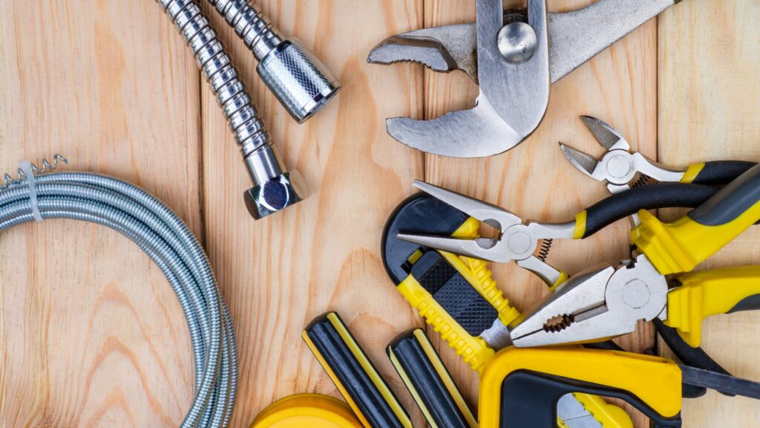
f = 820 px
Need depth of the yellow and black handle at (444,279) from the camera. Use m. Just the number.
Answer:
0.313
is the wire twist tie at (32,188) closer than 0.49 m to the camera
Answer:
Yes
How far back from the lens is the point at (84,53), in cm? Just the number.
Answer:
32.6
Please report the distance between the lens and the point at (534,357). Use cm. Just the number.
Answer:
30.0
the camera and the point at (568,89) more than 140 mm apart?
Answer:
Yes
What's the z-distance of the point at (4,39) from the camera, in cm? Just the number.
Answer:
32.5
